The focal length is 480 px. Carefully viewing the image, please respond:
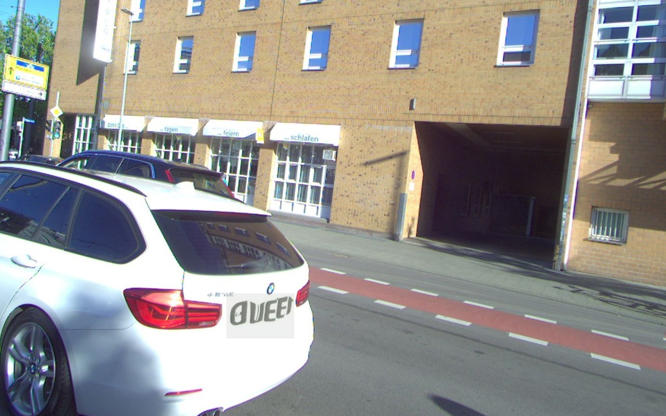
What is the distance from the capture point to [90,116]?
26.9 metres

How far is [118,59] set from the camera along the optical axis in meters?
25.4

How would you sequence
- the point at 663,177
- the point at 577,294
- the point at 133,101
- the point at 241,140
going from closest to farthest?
the point at 577,294
the point at 663,177
the point at 241,140
the point at 133,101

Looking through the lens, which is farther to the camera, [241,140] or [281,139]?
[241,140]

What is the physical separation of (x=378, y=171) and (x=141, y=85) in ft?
46.8

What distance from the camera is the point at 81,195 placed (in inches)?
115

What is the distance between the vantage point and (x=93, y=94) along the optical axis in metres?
26.5

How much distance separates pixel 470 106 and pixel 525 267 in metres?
5.49

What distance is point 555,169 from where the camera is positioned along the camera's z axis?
30192mm

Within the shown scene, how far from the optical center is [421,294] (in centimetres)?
893

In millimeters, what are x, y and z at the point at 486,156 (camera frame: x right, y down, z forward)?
(8532, -2817, 27118)

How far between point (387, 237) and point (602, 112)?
794cm

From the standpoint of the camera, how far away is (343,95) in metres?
18.9

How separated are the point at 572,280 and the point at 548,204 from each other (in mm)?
18225

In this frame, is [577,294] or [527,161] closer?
[577,294]

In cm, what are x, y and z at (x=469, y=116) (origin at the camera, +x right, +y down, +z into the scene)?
(466, -305, 1660)

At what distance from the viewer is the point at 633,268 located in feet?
49.2

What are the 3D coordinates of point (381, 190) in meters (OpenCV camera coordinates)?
(1.82, -0.65, 18.06)

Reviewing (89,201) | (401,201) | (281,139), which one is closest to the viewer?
(89,201)

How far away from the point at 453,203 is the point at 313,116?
861 centimetres

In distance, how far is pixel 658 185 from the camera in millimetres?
14752

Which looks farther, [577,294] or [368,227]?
[368,227]

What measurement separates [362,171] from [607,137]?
8061 mm
